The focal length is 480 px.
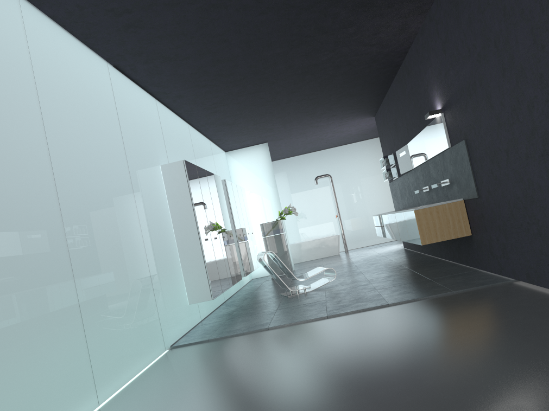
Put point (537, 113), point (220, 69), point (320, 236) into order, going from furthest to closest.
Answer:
point (320, 236)
point (220, 69)
point (537, 113)

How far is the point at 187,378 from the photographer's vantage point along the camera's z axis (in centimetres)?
454

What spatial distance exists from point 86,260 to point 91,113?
1804 mm

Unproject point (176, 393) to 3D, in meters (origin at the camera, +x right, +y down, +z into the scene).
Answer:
(-0.85, 1.63, 4.14)

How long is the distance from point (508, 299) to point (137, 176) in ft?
15.4

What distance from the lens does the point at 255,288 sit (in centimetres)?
1111

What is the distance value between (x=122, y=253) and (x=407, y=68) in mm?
6149

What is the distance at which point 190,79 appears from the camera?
7581 millimetres

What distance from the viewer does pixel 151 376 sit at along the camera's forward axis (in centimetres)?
493

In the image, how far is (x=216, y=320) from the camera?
7.57 meters

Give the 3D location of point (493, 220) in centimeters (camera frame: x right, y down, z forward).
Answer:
(278, 20, 611)

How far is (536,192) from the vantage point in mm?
4762

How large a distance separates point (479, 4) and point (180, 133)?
5.76 metres

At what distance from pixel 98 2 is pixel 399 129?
7302 millimetres

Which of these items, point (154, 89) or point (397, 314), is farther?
point (154, 89)

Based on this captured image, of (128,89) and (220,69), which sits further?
(220,69)

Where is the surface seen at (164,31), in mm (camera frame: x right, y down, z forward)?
(-1313, -2072, 5778)

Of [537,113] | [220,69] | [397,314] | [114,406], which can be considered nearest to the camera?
[114,406]

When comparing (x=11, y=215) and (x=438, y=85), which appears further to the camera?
(x=438, y=85)

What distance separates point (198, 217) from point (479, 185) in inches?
161

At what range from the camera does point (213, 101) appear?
29.3 ft

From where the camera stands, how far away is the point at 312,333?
5319 mm

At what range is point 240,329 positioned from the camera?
20.9 feet
